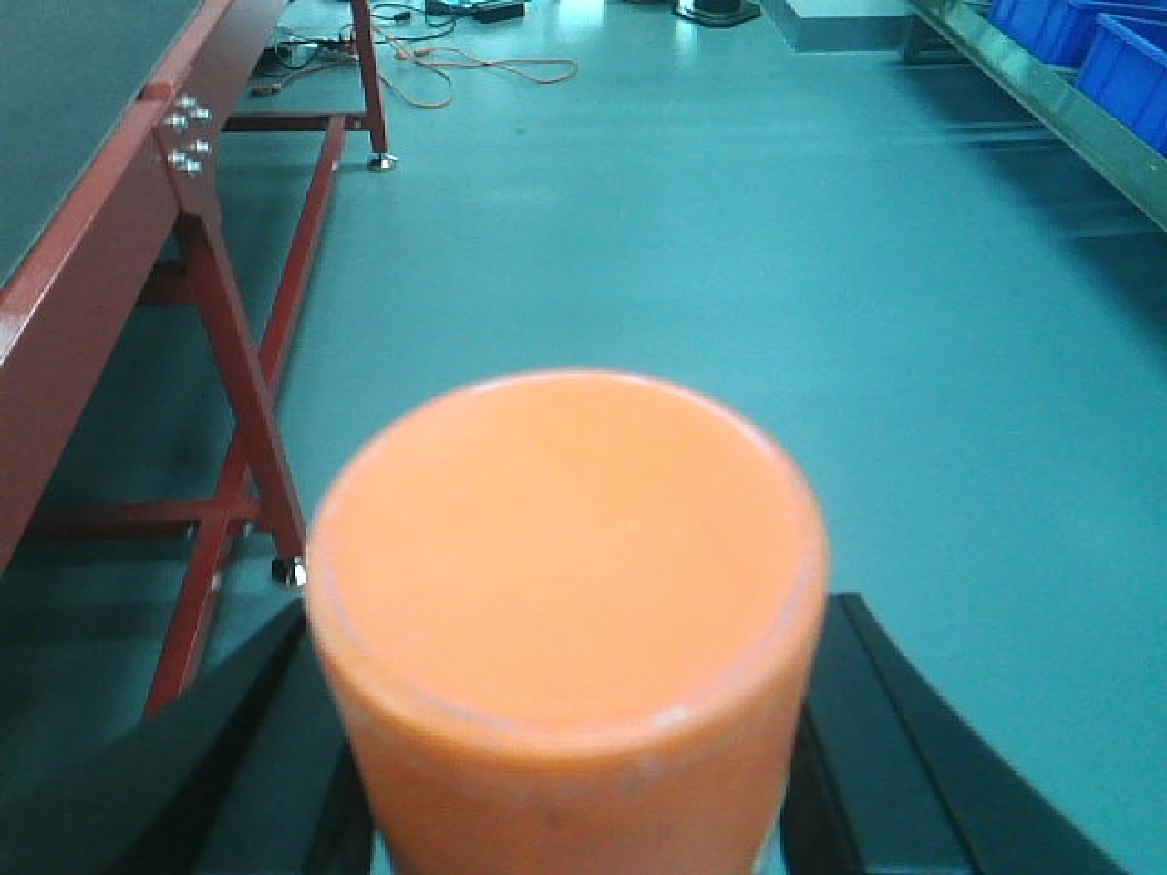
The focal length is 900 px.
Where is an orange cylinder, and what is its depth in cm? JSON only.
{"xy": [568, 545], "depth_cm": 9.2}
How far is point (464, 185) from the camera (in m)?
2.30
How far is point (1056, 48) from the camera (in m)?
2.02
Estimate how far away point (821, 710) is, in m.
0.09
